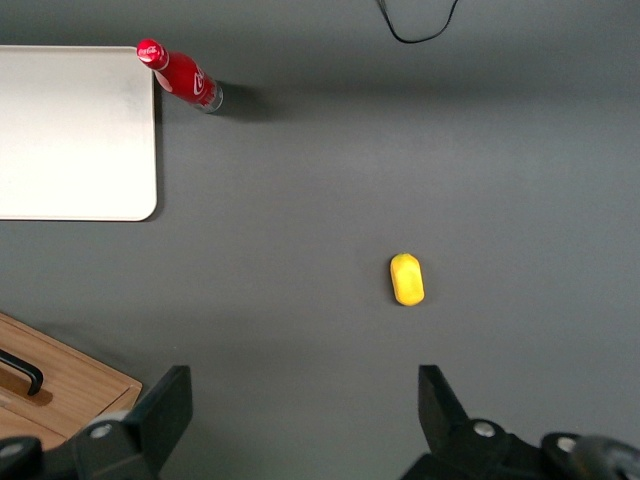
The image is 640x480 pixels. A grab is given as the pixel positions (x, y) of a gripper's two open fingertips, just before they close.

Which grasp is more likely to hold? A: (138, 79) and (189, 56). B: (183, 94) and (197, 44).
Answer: A

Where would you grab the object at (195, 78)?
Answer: [[159, 89], [169, 37]]

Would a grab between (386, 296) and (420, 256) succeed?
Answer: Yes

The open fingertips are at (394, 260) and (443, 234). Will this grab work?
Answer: No

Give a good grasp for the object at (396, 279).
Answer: [[385, 281], [424, 274]]

